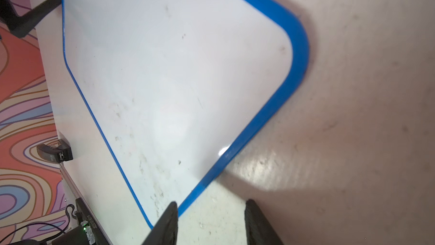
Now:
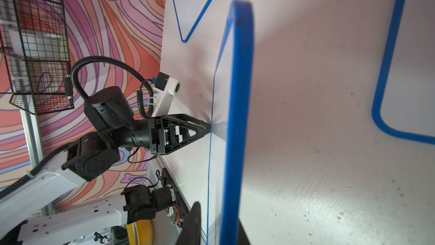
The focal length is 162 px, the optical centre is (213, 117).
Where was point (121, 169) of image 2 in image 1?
[17, 220]
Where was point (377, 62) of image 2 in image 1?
out of view
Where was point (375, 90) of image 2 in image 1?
out of view
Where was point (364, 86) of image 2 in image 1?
out of view
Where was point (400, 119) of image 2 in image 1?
out of view
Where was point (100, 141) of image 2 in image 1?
moved
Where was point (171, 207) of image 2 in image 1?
out of view
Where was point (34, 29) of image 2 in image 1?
out of view
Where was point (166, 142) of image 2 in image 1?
out of view
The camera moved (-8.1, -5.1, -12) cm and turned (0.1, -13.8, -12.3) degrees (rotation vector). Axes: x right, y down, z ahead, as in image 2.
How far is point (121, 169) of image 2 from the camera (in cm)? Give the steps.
Same point in image 1: (17, 220)
Lens distortion: small, but non-square pixels can throw off triangulation
Depth ≈ 74.7 cm
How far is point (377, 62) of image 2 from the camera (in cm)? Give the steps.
Same point in image 1: out of view, so can't triangulate
Depth ≈ 15.2 cm
